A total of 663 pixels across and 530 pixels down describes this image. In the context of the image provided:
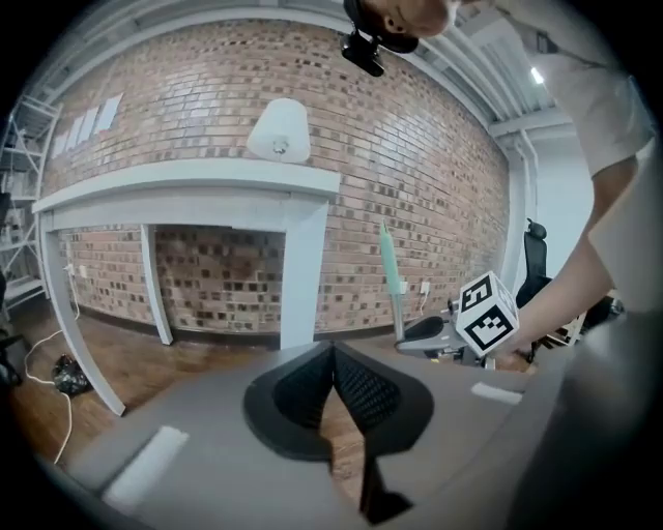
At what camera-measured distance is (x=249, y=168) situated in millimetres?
142

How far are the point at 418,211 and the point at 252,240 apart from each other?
41.02 inches

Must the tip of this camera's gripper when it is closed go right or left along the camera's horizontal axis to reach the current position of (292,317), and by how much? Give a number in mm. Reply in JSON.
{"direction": "left", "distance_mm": 64}

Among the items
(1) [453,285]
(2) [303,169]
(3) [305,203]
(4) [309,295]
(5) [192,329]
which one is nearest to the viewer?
(2) [303,169]

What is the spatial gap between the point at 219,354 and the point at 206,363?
3.57 inches

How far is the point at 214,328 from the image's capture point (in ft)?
2.39

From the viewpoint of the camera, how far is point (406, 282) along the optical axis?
3.443ft

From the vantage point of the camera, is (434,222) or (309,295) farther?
(434,222)

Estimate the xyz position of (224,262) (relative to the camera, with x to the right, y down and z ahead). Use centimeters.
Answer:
(-52.5, -1.0, 68.6)

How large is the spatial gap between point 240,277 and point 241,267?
55 mm

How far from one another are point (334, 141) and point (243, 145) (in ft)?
1.52

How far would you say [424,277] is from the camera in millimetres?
1101

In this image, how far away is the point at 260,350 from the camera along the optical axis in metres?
0.79

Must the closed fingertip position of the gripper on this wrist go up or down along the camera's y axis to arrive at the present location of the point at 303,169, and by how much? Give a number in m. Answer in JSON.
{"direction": "up", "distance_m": 0.160}

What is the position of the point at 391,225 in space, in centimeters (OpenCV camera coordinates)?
(37.6, -24.4, 91.6)

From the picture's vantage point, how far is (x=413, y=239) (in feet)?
3.25

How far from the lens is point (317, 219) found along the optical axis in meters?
0.20

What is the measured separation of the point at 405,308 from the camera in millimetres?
1104

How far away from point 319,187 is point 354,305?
0.88 meters

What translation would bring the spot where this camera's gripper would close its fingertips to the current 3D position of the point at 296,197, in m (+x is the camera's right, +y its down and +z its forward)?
(-0.050, -0.138, 0.074)

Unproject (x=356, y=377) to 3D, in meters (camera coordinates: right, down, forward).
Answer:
(0.015, 0.064, 0.077)

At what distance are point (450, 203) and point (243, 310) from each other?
5.418ft

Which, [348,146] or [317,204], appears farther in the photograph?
[348,146]

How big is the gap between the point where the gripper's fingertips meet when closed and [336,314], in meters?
0.86

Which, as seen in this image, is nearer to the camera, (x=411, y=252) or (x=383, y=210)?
(x=383, y=210)

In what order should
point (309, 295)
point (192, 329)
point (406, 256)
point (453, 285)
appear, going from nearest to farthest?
point (309, 295) < point (192, 329) < point (406, 256) < point (453, 285)

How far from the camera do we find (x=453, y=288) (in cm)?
127.0
